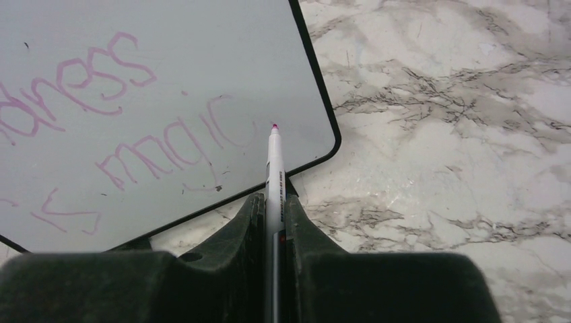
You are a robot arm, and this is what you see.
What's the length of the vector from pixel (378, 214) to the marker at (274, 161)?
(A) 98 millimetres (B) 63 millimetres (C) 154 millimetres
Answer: C
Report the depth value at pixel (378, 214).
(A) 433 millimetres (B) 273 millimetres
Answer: B
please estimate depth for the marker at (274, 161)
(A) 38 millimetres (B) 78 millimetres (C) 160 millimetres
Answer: C
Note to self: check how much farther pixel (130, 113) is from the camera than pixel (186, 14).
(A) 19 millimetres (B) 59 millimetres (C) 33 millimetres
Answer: C
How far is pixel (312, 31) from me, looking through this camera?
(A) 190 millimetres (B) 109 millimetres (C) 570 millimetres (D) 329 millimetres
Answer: D
